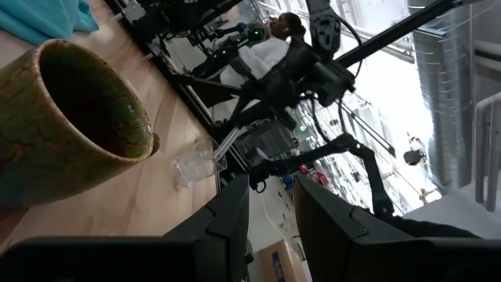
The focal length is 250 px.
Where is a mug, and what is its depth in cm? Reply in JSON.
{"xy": [77, 135], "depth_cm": 14.7}
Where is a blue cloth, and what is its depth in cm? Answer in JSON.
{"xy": [39, 20], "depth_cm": 31.6}
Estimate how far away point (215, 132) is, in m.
0.859
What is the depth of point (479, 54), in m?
2.522
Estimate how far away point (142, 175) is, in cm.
39.0
